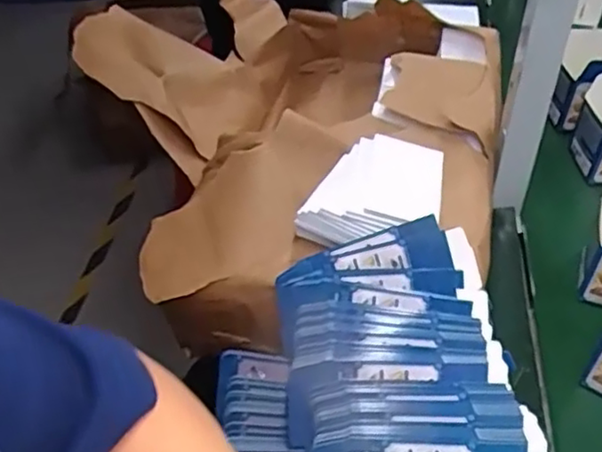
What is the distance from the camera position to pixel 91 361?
0.313 m

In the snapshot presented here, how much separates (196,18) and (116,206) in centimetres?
53.5

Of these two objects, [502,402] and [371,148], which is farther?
[371,148]

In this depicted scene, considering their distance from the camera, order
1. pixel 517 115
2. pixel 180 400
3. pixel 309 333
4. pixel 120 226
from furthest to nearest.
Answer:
1. pixel 120 226
2. pixel 517 115
3. pixel 309 333
4. pixel 180 400

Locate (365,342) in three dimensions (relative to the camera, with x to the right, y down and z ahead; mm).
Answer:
(55, 98, 553)

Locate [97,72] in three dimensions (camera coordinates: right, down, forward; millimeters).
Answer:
(-256, -194, 832)

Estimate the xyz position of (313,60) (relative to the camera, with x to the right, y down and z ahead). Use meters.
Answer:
(0.019, -0.252, 0.980)

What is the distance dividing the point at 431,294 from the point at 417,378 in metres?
0.079

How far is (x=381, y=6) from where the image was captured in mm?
895

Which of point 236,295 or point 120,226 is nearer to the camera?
point 236,295

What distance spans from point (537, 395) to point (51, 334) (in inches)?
19.75

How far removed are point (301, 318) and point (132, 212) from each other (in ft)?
4.097

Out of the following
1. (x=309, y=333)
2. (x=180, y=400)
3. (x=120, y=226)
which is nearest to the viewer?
(x=180, y=400)

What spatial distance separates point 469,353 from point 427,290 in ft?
0.216

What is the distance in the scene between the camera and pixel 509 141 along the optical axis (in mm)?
727

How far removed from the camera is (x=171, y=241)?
0.679 m

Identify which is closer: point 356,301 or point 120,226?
point 356,301

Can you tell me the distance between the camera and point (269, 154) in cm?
72.6

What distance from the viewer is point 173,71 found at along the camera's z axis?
0.887 metres

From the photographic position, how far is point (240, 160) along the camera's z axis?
0.731 metres

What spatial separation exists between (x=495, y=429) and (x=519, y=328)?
0.771ft

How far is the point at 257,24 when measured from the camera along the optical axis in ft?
3.055

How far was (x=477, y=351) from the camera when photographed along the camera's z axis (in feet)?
1.761
